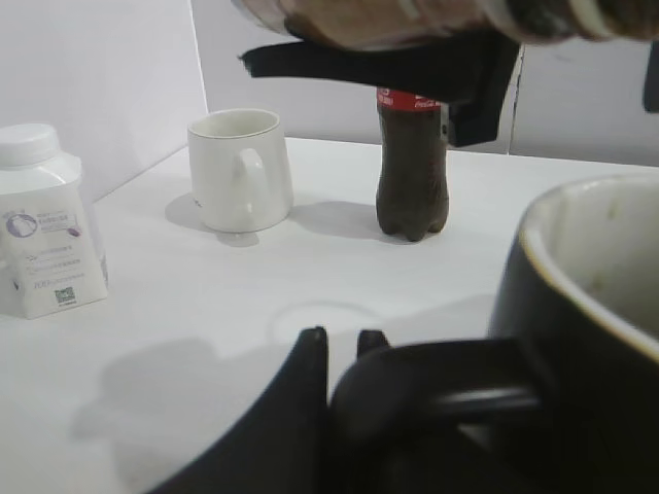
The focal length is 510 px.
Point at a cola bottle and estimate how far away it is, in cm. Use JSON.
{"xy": [412, 166], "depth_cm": 39.4}
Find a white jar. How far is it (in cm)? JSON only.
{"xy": [41, 232], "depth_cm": 32.7}
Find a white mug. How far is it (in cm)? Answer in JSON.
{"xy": [239, 170], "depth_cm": 41.2}
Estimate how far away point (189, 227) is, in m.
0.458
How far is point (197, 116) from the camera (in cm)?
67.2
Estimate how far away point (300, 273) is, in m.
0.390
